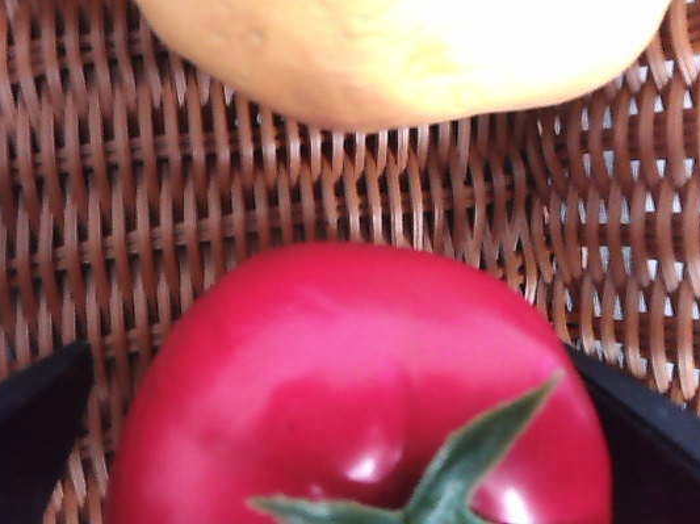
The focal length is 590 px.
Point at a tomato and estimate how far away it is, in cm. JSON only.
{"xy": [357, 394], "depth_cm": 7.5}
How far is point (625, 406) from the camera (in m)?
0.09
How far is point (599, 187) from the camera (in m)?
0.13
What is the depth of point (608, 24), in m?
0.09
